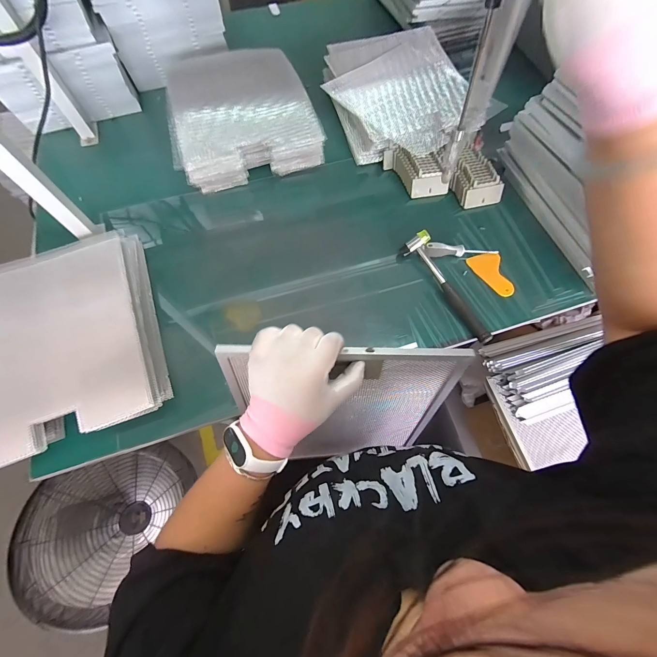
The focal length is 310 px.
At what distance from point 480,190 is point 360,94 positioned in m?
0.356

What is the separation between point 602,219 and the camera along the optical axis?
0.248 metres

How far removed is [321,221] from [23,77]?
67.8 centimetres

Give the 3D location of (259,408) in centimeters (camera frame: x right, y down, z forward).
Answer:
(-7.1, 8.2, 31.9)

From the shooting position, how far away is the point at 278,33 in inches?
37.37

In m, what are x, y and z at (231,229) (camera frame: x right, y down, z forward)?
(-0.269, -0.276, 0.868)

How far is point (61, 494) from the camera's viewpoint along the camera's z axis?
765 millimetres

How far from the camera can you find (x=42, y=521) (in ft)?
2.460

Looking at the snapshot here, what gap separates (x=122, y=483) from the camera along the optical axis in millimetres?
853

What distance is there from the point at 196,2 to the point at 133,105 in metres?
0.267

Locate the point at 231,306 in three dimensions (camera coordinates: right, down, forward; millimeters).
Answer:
(-327, -74, 1050)

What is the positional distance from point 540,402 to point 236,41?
4.332ft

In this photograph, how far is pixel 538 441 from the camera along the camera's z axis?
78.1cm

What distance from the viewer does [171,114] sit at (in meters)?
0.622

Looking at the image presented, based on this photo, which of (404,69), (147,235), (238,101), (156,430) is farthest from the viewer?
(147,235)

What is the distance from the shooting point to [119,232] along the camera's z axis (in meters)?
0.607

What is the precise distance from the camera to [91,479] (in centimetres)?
79.9

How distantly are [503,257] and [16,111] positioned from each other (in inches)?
45.98

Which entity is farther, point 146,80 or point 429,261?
point 146,80

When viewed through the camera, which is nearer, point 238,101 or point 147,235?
point 238,101

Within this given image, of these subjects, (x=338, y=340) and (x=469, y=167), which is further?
(x=469, y=167)

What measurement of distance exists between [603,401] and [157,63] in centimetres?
108.4

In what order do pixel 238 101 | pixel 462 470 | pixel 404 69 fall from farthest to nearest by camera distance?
pixel 404 69 → pixel 238 101 → pixel 462 470
